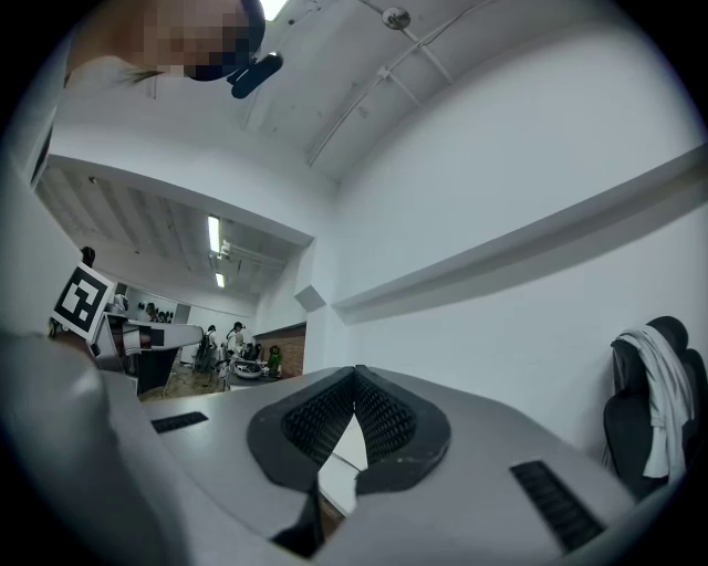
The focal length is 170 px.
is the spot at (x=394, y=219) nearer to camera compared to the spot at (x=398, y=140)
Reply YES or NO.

YES

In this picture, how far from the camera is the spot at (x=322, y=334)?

~1.25 m

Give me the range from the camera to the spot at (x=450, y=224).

~0.67 m

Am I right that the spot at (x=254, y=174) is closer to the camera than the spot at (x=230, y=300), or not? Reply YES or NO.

YES

